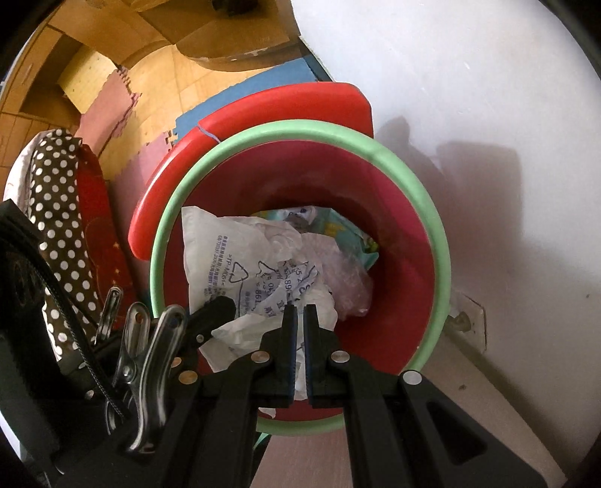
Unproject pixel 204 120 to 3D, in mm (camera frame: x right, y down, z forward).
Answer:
(-80, -108, 155)

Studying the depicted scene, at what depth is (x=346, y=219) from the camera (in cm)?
31.8

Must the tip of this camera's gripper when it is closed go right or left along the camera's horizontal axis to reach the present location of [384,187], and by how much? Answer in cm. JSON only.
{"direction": "right", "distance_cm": 6.0}

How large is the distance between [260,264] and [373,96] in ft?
1.199

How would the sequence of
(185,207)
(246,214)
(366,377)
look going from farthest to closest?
(246,214) → (185,207) → (366,377)

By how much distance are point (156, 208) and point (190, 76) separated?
2.968 feet

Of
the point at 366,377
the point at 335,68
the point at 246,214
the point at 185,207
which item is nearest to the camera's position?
the point at 366,377

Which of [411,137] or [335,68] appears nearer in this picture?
[411,137]

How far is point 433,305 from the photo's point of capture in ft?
0.463

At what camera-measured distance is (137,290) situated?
0.751 metres

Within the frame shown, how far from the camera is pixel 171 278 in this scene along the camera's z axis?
0.637 feet

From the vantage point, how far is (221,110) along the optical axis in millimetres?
152

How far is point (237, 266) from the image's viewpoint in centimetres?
14.7

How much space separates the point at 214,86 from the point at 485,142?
883mm

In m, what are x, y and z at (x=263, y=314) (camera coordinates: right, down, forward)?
(-0.025, 0.041, 0.144)

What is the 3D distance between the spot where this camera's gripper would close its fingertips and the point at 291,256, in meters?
0.054

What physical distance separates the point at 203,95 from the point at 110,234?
2.042 feet

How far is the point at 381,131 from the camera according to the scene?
382 millimetres

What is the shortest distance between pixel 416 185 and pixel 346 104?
0.293 ft

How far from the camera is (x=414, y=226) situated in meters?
0.153

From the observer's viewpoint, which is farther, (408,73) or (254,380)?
(408,73)

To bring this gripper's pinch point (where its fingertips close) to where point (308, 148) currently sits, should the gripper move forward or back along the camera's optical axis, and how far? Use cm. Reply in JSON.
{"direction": "forward", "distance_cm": 3.6}

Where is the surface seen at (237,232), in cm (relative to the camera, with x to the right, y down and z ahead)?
(-4.3, -1.3, 15.0)

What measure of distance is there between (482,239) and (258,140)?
260mm

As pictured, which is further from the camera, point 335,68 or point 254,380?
point 335,68

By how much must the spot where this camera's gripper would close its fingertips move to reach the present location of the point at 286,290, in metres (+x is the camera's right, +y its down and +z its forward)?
(-0.011, -0.009, 0.029)

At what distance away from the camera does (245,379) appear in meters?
0.066
